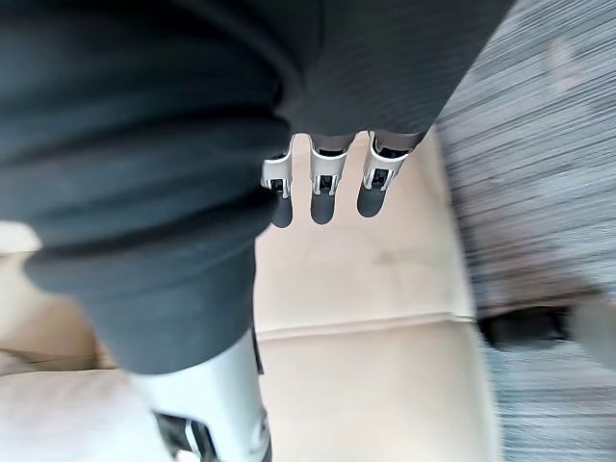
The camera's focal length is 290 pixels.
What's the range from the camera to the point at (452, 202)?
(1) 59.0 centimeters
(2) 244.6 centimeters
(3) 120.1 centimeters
(1) 59.0 centimeters
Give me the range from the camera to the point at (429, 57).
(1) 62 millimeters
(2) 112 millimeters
(1) 62 millimeters
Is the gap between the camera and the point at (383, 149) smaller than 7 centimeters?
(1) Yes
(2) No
(2) No
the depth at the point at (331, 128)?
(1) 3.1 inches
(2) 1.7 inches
(1) 3.1 inches
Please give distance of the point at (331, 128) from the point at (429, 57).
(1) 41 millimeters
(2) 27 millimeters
(2) 27 millimeters
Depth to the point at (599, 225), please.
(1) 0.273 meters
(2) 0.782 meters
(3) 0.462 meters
(3) 0.462 meters
